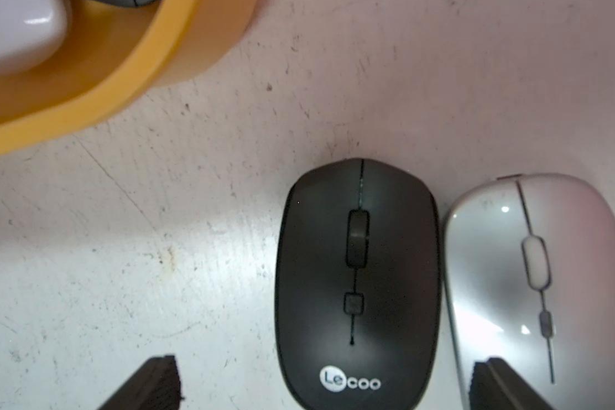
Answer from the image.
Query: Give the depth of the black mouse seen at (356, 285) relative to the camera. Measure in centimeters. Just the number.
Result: 12.6
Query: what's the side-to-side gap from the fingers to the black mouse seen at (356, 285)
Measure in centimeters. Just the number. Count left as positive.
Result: -0.7
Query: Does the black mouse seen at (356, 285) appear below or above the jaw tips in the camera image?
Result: above
